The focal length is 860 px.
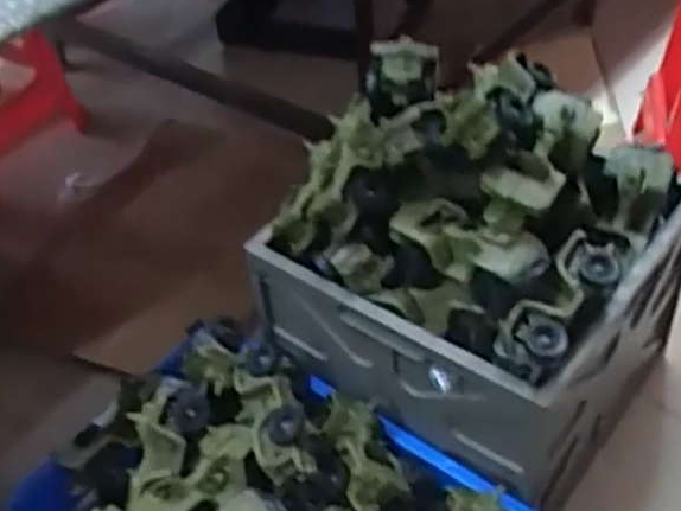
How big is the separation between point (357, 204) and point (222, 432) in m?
0.315

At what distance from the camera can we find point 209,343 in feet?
3.509

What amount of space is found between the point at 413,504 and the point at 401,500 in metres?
0.051

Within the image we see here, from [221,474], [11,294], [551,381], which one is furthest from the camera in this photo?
[11,294]

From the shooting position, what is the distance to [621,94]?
1.842 metres

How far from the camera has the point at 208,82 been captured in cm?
177.6

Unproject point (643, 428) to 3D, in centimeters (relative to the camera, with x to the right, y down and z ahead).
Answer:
(43.2, 24.7, 123.9)

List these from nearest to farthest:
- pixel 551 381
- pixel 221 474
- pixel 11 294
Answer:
pixel 551 381, pixel 221 474, pixel 11 294

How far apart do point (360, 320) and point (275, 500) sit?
0.227 metres

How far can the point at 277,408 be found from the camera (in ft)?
3.328

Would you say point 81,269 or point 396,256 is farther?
point 81,269

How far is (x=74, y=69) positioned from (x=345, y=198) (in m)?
1.228

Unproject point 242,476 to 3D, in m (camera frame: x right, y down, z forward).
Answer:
(-0.115, 0.260, 1.009)

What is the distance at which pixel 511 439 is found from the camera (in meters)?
0.972

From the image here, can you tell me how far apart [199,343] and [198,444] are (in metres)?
0.128

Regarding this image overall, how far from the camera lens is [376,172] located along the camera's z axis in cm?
98.9

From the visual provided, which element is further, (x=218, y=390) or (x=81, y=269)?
(x=81, y=269)

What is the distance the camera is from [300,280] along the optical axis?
1033 mm

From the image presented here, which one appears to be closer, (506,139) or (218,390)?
(506,139)

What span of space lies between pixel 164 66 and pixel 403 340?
3.610ft

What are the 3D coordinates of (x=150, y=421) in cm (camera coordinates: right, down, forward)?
(-23.0, 20.0, 102.9)

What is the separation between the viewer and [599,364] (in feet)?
3.249

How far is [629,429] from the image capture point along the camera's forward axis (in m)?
1.241
